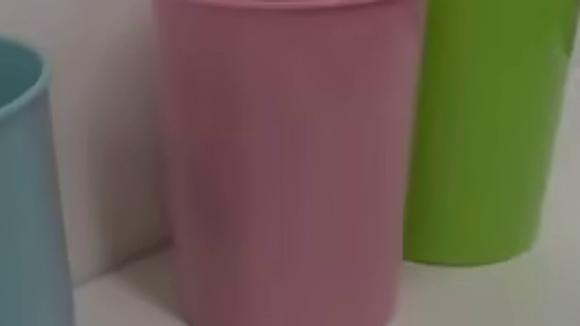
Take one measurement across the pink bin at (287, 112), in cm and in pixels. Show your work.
Actual size: about 14.1 cm
Edges: (167, 148), (408, 148)
Size in the image = 408 - 167 = 241 px
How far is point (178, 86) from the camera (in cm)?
47.5
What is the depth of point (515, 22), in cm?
53.4
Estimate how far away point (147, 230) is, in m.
0.649
